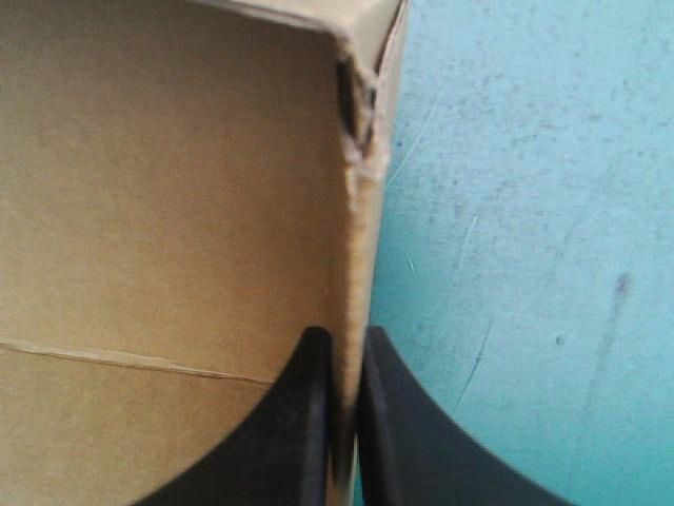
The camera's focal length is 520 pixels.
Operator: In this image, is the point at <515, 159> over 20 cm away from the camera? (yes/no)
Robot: Yes
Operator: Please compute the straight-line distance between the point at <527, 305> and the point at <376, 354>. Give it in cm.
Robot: Approximately 15.9 cm
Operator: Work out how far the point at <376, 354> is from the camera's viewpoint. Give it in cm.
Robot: Approximately 10.3 cm
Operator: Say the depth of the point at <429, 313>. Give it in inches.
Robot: Approximately 9.6 in
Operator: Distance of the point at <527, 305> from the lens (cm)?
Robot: Approximately 24.1 cm
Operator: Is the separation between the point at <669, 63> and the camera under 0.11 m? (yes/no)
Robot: No
